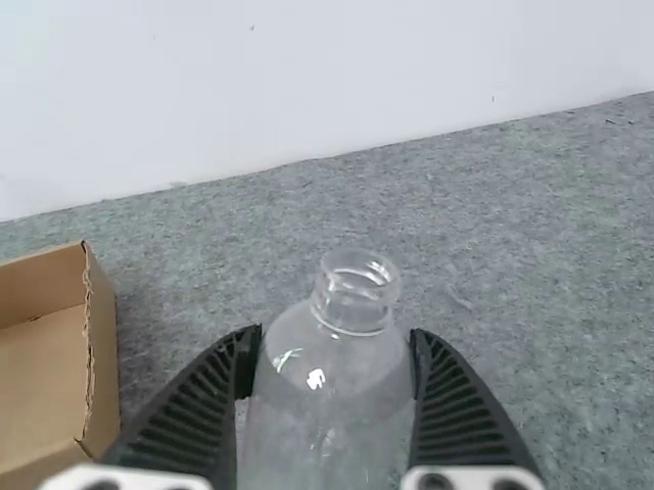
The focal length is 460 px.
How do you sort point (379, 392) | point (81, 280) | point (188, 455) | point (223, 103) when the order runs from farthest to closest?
point (223, 103), point (81, 280), point (379, 392), point (188, 455)

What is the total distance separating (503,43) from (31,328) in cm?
47.8

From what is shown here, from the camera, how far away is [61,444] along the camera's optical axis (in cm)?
20.4

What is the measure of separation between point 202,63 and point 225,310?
21.8cm

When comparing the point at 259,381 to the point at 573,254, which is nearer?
the point at 259,381

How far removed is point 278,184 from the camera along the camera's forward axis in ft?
1.479

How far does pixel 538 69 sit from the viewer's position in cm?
48.5

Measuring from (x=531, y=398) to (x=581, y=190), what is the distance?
226mm

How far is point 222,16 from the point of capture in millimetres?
379

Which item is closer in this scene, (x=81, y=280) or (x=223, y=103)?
(x=81, y=280)

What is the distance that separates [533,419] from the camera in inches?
10.12

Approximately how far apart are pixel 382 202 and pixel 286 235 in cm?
9.3

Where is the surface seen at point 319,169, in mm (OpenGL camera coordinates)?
(-18, 78, -465)

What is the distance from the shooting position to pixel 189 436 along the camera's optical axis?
0.279ft

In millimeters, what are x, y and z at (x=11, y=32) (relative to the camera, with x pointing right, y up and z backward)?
(-249, 164, -349)

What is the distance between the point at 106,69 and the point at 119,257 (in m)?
0.156

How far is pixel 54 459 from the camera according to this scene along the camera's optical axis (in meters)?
0.203

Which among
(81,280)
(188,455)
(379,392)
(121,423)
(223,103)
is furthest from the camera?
(223,103)

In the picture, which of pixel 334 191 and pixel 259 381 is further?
pixel 334 191

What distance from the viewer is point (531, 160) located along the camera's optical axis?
17.79 inches

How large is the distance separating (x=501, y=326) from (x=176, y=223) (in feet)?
0.942

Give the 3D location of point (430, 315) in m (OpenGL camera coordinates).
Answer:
(0.064, -0.048, -0.316)

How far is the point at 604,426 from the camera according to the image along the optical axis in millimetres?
251
